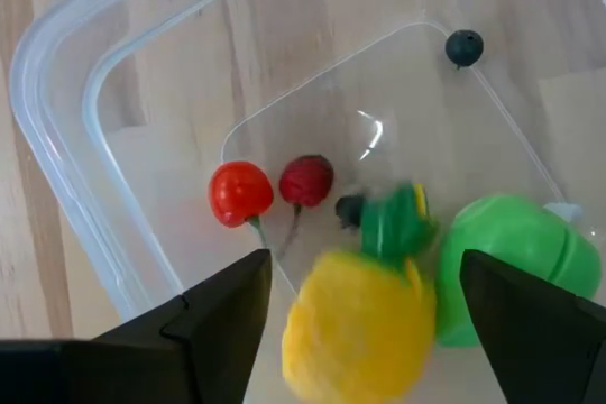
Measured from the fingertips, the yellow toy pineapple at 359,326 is 2 centimetres away.
